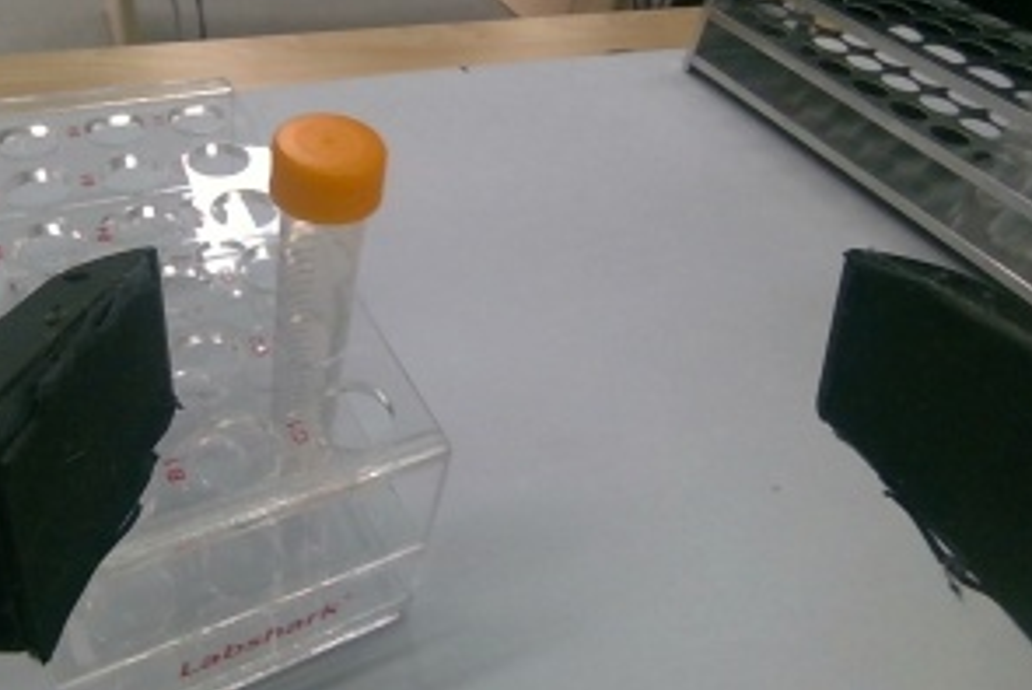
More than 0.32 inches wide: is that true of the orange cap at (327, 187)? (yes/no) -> Yes
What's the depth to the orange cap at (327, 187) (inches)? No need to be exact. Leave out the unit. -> 5
